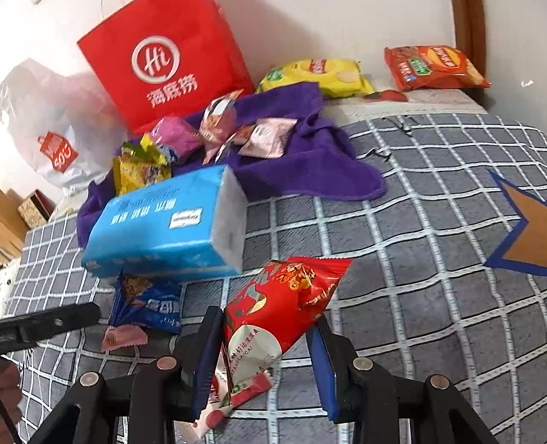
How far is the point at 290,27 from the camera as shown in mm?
397

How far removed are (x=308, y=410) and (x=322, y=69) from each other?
1.497 feet

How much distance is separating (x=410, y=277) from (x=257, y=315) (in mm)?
127

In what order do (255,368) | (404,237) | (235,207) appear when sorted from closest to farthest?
(255,368) → (404,237) → (235,207)

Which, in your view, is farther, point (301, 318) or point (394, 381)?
point (301, 318)

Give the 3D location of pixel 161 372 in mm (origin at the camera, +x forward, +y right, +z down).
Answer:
(66, -35, 46)

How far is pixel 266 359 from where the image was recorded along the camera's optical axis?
0.09 meters

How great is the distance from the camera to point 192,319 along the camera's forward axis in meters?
0.20

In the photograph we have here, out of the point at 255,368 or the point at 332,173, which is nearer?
the point at 255,368

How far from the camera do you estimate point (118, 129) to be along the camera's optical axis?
0.43 metres

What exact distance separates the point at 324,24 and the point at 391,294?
481 mm

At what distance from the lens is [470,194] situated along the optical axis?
19.6cm

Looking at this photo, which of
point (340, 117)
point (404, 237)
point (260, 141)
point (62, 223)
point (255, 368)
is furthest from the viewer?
point (62, 223)

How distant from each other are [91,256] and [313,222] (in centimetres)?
21.0

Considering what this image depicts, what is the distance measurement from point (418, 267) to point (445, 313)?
0.04 metres

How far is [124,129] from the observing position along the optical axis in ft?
1.45

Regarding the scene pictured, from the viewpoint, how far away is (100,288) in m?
0.25

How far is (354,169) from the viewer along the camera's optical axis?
0.23 meters

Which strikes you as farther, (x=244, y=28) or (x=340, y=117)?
(x=244, y=28)

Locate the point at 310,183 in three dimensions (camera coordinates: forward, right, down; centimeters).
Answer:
(24.0, 3.4, -3.6)

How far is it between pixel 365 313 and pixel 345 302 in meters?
0.02

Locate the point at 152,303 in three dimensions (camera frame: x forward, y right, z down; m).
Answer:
(0.188, -0.097, 0.064)

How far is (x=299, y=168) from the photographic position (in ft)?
0.77
